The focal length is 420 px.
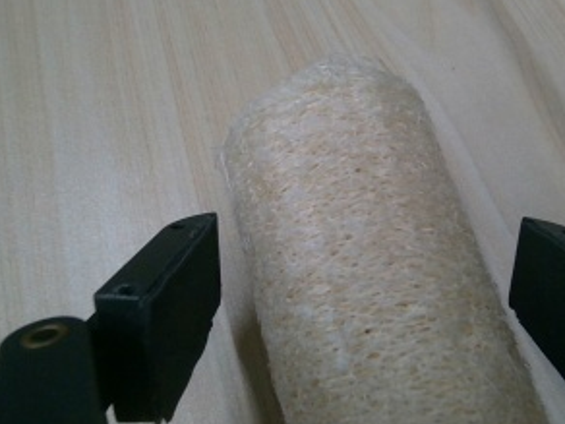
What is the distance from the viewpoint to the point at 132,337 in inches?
2.53

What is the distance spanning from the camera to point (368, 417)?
6.2 centimetres

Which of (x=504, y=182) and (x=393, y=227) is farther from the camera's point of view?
(x=504, y=182)

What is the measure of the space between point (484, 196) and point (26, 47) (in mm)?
167

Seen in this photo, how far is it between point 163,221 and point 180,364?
0.061 metres

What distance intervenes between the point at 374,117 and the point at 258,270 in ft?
0.121

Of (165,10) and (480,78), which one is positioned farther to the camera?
(165,10)

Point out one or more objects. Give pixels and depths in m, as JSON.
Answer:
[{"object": "tan loofah roll", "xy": [351, 171], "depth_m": 0.075}]

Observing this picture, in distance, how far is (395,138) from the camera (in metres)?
0.078

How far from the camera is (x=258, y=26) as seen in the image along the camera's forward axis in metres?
0.153

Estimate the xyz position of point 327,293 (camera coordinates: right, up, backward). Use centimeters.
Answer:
(0.8, -1.3, -6.9)

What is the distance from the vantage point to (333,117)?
3.08 inches

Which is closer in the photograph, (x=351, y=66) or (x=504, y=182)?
(x=351, y=66)

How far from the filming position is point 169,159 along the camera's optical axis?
0.136 meters

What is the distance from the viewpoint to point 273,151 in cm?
8.1

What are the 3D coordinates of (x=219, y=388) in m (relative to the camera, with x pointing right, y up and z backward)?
(-0.016, -0.045, -0.109)

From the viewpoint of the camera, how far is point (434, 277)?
0.068 metres

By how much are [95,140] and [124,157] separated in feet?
0.041
